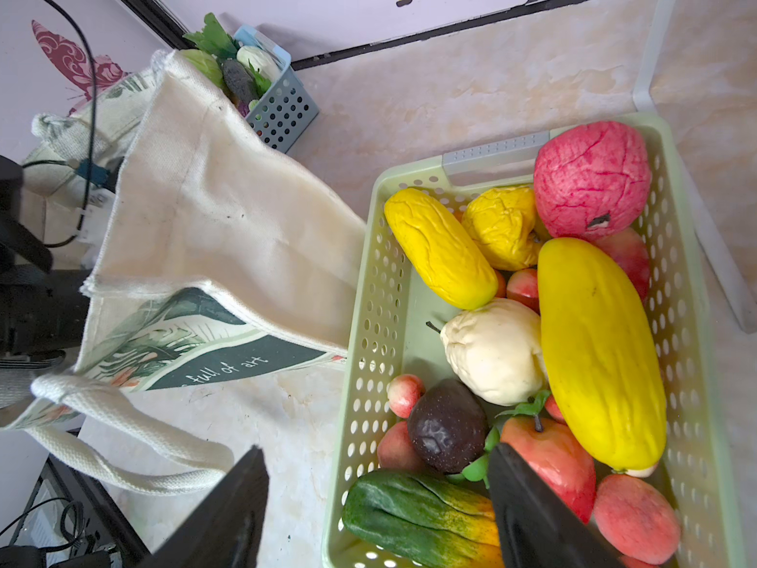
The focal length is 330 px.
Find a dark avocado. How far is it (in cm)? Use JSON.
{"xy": [446, 423], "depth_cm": 22.5}
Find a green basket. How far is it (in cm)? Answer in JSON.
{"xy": [395, 344], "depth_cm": 30.9}
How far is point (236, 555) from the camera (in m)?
0.078
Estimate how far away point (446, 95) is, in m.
0.401
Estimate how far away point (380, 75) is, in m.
0.472
